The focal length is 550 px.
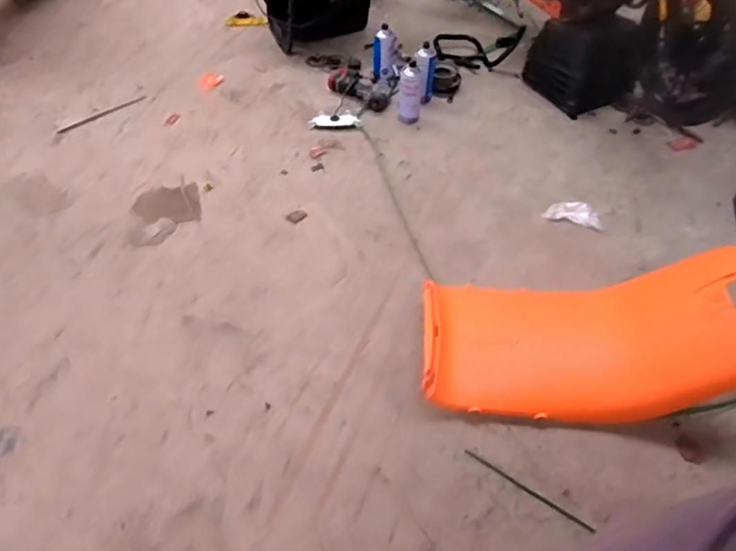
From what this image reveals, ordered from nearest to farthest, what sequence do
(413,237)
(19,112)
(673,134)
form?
1. (413,237)
2. (19,112)
3. (673,134)

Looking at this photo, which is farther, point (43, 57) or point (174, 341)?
point (43, 57)

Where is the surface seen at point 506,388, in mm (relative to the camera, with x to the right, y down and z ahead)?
(265, 216, 1038)

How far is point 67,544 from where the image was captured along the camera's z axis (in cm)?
87.4

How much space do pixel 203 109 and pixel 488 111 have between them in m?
0.903

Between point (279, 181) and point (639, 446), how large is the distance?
1073mm

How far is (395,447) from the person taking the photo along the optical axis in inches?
39.02

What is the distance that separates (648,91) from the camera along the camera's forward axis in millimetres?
1882

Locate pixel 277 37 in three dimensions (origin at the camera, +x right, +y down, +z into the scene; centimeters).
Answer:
(-32.6, -86.8, 202.4)

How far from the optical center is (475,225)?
1394 mm

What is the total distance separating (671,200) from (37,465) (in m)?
1.661

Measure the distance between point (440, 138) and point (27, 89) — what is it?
1263 millimetres

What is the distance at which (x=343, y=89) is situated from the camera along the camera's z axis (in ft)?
5.843

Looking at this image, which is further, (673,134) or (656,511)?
(673,134)

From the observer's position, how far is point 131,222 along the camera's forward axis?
1.364 m

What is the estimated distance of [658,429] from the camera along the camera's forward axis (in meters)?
1.042

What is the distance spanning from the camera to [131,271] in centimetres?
125.9

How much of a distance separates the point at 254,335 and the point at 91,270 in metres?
0.404

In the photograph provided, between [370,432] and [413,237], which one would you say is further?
[413,237]

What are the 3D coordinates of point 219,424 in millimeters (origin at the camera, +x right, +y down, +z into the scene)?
(-273, 275, 1033)

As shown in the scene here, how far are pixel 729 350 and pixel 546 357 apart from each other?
31.8 centimetres

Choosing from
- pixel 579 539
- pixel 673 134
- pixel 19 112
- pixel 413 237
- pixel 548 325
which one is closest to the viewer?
pixel 579 539

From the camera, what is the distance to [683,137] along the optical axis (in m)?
1.871
